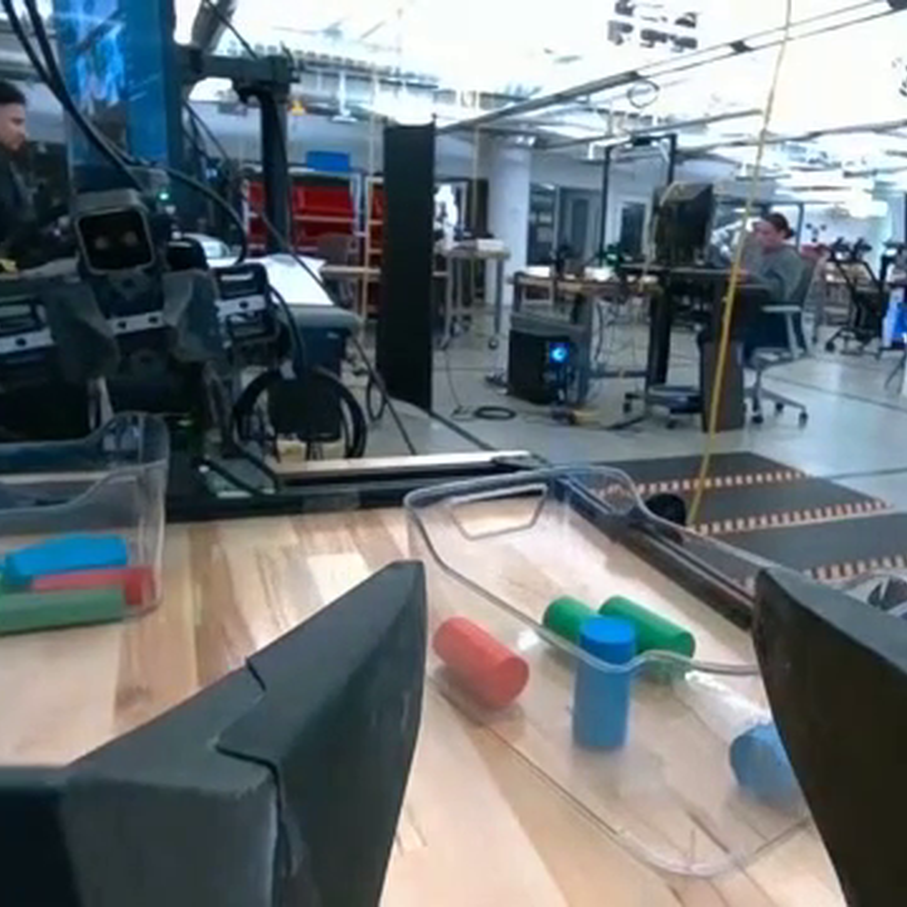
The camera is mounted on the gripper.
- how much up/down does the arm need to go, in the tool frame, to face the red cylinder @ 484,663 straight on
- Down 21.8 centimetres
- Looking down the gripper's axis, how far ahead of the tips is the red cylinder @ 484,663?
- About 29.7 centimetres
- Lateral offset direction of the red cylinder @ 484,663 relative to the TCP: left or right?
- Left
